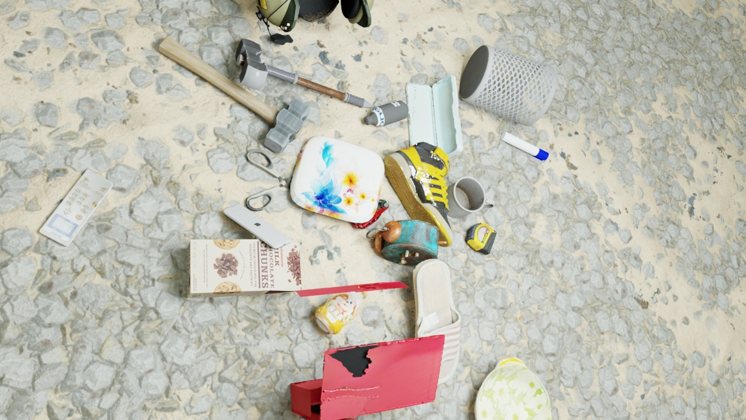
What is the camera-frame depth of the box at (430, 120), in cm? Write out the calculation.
Edges: (446, 76), (453, 155)
Real span parallel to the image plane ~ 18.6 cm
Apparent span = sqrt((453 - 446)**2 + (155 - 76)**2) = 79 px
Focal length ~ 530 px
Distance = focal length * real span / apparent span = 530 * 18.6 / 79 = 124.8 cm
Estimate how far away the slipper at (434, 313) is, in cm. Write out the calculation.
Edges: (434, 259), (440, 384)
Real span parallel to the image plane ~ 25.5 cm
Apparent span = sqrt((440 - 434)**2 + (384 - 259)**2) = 125 px
Distance = focal length * real span / apparent span = 530 * 25.5 / 125 = 108.1 cm
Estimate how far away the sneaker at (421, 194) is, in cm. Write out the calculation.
Edges: (434, 145), (439, 245)
Real span parallel to the image plane ~ 22.1 cm
Apparent span = sqrt((439 - 434)**2 + (245 - 145)**2) = 100 px
Distance = focal length * real span / apparent span = 530 * 22.1 / 100 = 117.1 cm
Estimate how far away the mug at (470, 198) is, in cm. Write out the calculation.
Edges: (448, 204), (493, 204)
Real span parallel to the image plane ~ 10.4 cm
Apparent span = 493 - 448 = 45 px
Distance = focal length * real span / apparent span = 530 * 10.4 / 45 = 122.5 cm
